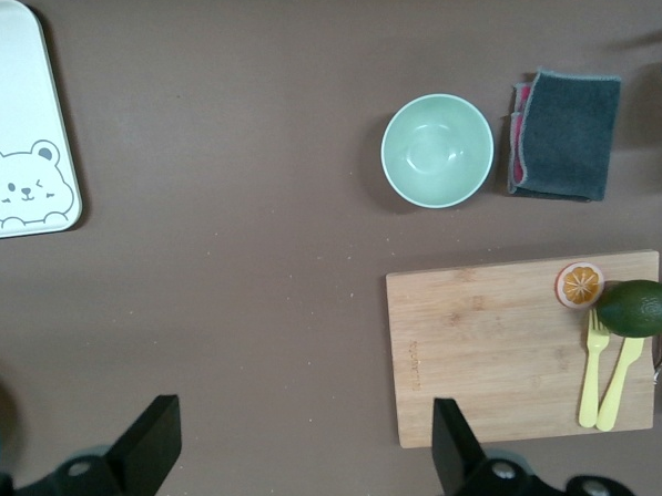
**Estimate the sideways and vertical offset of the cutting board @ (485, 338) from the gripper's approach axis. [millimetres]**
right: 197 millimetres, then down: 91 millimetres

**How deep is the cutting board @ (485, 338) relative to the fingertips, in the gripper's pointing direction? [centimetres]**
36.1 centimetres

